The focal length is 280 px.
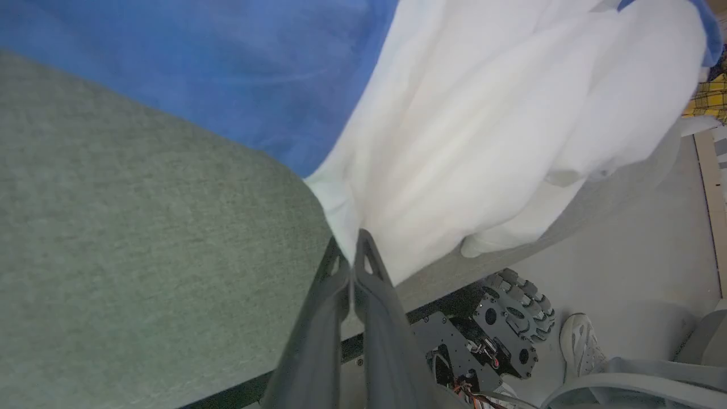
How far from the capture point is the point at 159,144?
0.08 metres

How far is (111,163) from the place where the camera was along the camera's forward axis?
7.8 centimetres

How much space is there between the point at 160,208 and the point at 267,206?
3.4 cm

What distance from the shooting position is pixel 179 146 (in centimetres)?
8.5

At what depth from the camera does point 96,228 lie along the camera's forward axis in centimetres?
7.7

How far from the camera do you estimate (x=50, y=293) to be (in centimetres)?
7.4

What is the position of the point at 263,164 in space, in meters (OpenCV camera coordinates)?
(-0.035, -0.012, 0.101)

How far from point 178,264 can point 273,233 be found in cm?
3.3

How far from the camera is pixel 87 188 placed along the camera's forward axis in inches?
2.97

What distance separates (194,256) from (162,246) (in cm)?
1.0

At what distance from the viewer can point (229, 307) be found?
0.342ft

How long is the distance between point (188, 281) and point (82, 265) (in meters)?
0.03

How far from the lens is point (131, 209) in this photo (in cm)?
8.1

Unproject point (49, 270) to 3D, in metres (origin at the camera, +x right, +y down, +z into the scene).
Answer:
(-0.086, 0.020, 0.072)

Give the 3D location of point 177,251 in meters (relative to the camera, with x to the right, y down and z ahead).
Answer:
(-0.060, 0.018, 0.091)

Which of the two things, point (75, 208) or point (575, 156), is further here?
point (575, 156)

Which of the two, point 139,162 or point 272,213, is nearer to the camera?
point 139,162

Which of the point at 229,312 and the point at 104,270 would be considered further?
the point at 229,312

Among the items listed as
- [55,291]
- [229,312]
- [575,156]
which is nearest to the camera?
[55,291]

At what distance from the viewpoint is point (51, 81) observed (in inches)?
2.79

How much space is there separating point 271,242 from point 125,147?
5.5 centimetres

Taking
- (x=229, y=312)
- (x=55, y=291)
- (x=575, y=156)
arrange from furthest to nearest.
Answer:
(x=575, y=156), (x=229, y=312), (x=55, y=291)
